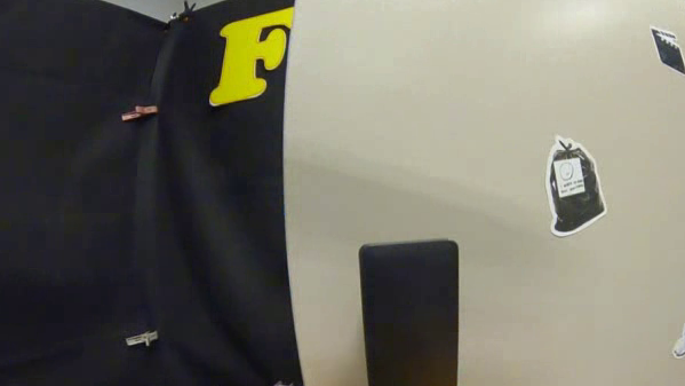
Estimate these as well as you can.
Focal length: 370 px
how far apart the spot at column 557, row 212 and the spot at column 570, row 166
Measure in cm. Format: JSON Answer: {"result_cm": 2.6}
How much distance separates the camera from the spot at column 528, row 237 in cm? Format: JSON Answer: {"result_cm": 14.7}
For the spot at column 557, row 212 and the spot at column 281, row 273, whose distance to the camera is larger? Format: JSON Answer: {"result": "spot at column 281, row 273"}
From the camera's point of view, which is nearer: the spot at column 570, row 166 or the spot at column 269, row 8? Format: JSON Answer: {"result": "spot at column 570, row 166"}
The spot at column 269, row 8 to the spot at column 528, row 237, how far in cm? Format: JSON Answer: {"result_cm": 101.6}
Say the depth of the spot at column 538, row 70. Measure in cm. Format: JSON Answer: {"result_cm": 15.1}
Given 30 centimeters, is the spot at column 512, row 253 nearer the camera than that? Format: JSON Answer: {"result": true}
